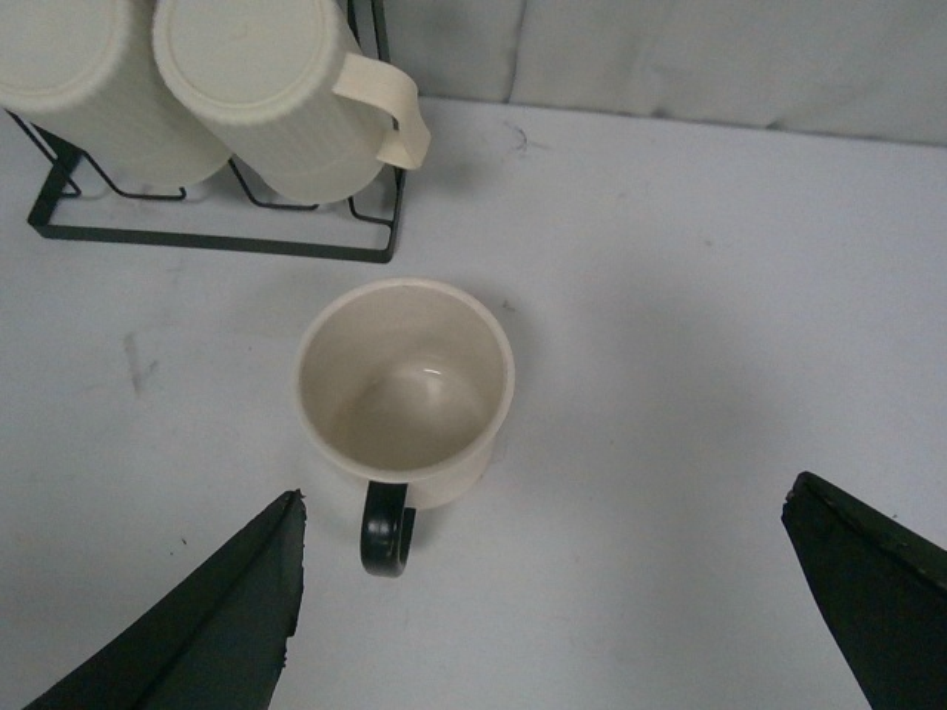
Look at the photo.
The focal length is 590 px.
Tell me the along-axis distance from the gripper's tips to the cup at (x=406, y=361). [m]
~0.221 m
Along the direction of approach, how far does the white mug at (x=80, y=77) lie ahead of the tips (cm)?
~17.2 cm
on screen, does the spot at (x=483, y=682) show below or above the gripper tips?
Below
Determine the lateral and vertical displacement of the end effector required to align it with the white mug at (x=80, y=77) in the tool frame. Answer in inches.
Left: 6.3 in, then up: 2.1 in
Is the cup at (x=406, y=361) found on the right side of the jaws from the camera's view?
No
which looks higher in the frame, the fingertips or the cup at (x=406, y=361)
The cup at (x=406, y=361)
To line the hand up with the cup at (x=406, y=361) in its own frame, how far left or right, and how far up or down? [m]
Left: 0.048 m, then down: 0.102 m
